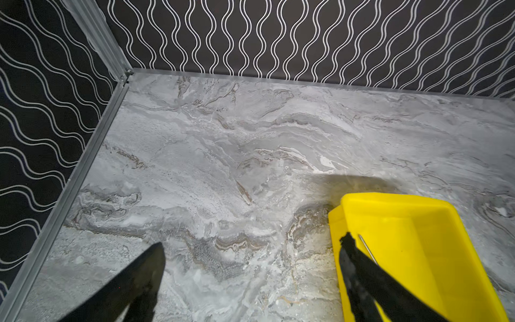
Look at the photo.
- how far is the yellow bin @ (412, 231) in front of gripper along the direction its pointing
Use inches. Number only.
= 6.7
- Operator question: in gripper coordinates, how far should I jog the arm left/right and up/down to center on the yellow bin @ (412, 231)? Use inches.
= right 11.3; down 7.0
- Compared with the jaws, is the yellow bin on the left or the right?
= right
